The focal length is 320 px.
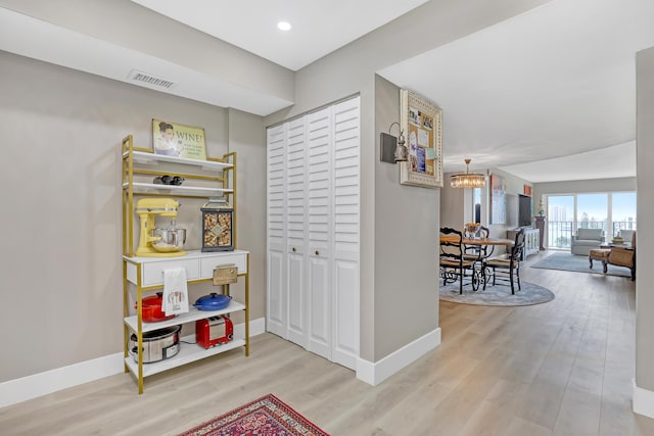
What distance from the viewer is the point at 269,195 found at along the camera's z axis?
3.31 metres

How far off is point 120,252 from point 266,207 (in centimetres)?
135

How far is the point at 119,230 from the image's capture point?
2.51 m

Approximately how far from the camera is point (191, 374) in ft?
8.09

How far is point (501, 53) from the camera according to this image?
2.07 metres

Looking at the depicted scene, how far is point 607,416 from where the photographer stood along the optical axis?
1956mm

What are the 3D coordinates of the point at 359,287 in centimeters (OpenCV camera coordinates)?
(25, 53, 245)

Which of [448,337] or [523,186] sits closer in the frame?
[448,337]

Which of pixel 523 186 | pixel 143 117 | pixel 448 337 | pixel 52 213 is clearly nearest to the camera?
pixel 52 213

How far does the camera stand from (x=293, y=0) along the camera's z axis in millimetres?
1963

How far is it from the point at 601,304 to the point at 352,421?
445cm

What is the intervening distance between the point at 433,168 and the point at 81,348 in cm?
313

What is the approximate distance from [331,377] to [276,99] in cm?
236

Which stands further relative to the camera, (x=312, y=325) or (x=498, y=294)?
(x=498, y=294)

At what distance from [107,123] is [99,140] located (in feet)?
0.50

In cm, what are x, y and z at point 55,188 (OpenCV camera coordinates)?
(-190, -21, 224)

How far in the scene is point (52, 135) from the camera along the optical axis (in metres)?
2.23

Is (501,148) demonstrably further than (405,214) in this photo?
Yes

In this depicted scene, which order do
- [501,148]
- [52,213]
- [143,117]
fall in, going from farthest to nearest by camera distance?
[501,148]
[143,117]
[52,213]

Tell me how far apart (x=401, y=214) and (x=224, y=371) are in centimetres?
187

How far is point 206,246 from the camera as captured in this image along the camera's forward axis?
265 centimetres

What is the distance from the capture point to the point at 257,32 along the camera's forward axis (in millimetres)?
2312

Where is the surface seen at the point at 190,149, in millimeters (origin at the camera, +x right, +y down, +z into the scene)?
(-1206, -605, 2832)
